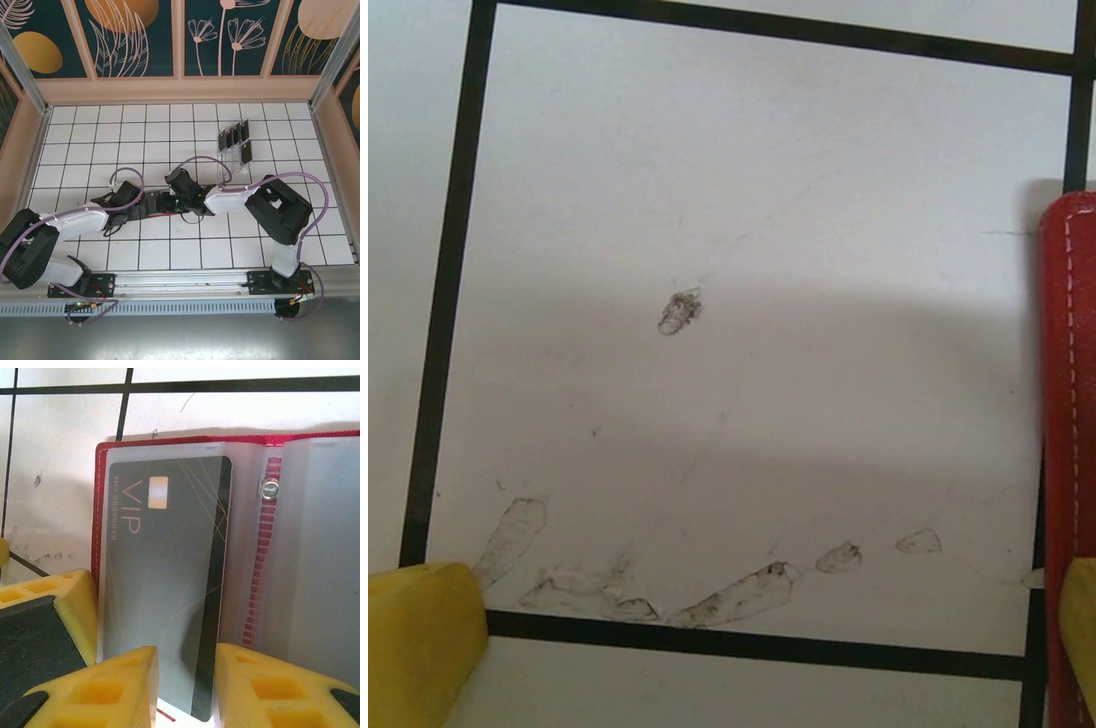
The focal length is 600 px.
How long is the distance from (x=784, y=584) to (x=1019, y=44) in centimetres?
9.7

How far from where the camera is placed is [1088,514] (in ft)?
0.30

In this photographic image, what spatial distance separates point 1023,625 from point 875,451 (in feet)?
0.12

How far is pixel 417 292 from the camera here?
0.10 meters

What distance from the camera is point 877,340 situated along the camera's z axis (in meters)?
0.10

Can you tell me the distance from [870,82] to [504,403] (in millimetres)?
79

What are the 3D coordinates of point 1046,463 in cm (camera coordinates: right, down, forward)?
(5.0, 1.6, 9.4)

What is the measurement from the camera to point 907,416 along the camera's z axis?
0.313 ft

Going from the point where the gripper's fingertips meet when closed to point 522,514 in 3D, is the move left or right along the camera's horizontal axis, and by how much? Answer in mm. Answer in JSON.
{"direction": "left", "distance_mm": 38}

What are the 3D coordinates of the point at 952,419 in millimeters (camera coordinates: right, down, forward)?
(36, 9, 95)

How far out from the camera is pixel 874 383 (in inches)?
3.77

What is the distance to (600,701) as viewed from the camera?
0.307 feet

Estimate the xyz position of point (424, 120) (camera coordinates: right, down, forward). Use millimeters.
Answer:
(-49, -39, 98)

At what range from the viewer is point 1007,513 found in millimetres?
95

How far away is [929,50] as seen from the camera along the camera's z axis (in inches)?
3.86

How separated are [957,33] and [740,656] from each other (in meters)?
0.11

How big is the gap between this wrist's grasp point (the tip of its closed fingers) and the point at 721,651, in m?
0.01

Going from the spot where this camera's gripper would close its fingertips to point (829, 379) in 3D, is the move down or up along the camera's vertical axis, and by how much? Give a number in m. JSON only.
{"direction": "up", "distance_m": 0.032}

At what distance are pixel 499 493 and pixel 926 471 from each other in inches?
2.67

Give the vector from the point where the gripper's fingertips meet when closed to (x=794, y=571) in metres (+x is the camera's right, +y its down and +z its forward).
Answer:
(0.005, -0.002, 0.001)

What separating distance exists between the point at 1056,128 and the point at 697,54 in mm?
61

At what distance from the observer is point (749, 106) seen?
0.321ft
